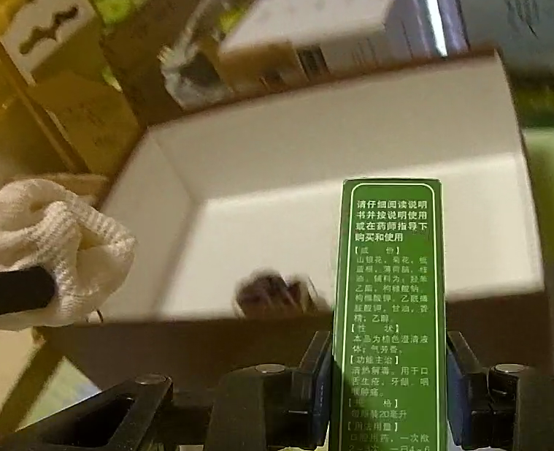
Say which is more distant from the camera: the spot at <317, 408> or the spot at <553, 199>.

spot at <553, 199>

Is the spot at <56, 55> located more distant from the camera compared to the spot at <265, 232>? Reply YES or NO.

YES

Let me know whether the spot at <499, 107> is farther from the camera than 0.2 metres. Reply YES or NO.

YES

